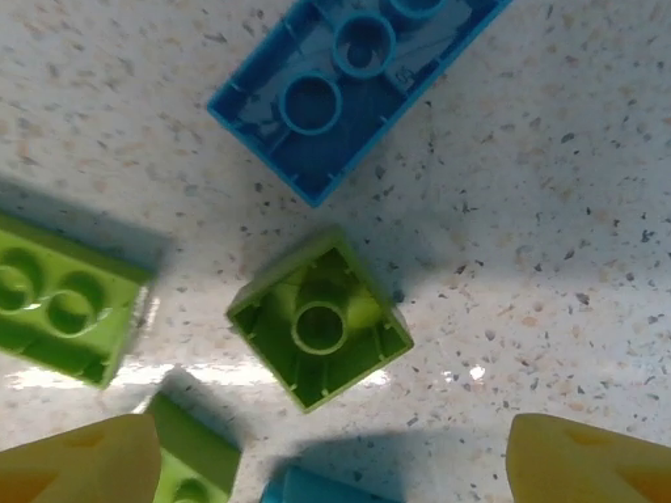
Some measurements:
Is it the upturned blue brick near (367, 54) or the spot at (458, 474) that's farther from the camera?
spot at (458, 474)
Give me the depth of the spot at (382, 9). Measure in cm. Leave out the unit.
11.1
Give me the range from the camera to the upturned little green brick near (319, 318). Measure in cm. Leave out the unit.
12.5
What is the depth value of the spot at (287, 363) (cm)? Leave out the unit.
12.5
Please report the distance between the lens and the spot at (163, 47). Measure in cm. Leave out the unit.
12.5
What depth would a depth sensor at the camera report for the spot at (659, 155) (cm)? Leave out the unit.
13.2
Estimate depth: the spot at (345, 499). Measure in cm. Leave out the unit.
14.8
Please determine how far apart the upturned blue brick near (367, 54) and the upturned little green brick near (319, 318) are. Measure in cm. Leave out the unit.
6.3
